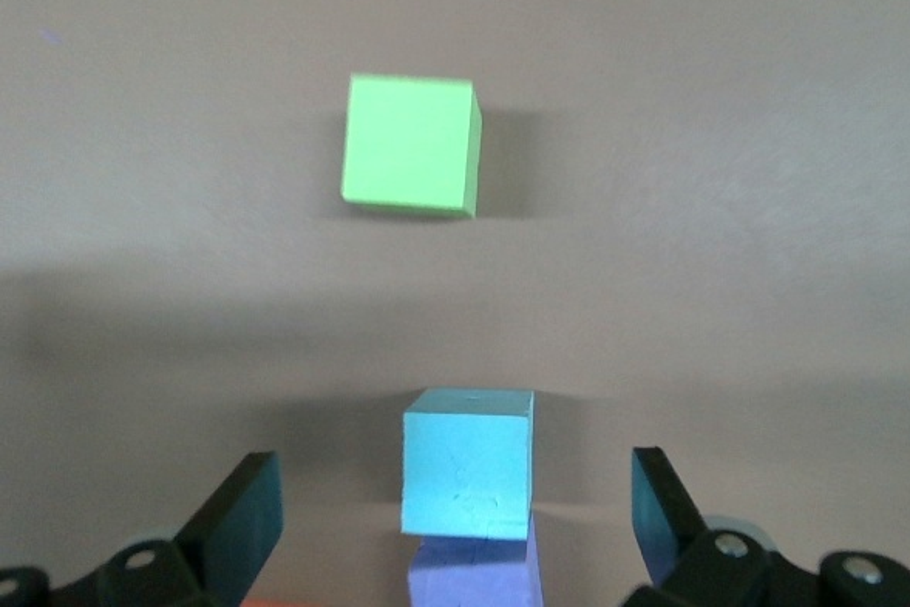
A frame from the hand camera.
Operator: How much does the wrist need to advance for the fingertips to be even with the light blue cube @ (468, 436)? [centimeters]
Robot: Roughly 11.4 centimeters ahead of the tips.
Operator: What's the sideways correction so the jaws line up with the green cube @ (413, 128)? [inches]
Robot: 1.1 inches to the left.
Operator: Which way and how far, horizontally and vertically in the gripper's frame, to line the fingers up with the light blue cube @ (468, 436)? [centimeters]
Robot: Move the gripper 0.2 centimeters to the left and 4.7 centimeters down.
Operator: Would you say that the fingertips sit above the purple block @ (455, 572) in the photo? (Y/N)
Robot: Y.
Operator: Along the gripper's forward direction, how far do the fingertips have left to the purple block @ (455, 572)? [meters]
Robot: The purple block @ (455, 572): 0.107 meters.
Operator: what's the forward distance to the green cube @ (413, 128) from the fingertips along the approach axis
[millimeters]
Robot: Approximately 139 millimeters.
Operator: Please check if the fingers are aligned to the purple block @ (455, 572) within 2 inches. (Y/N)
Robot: N
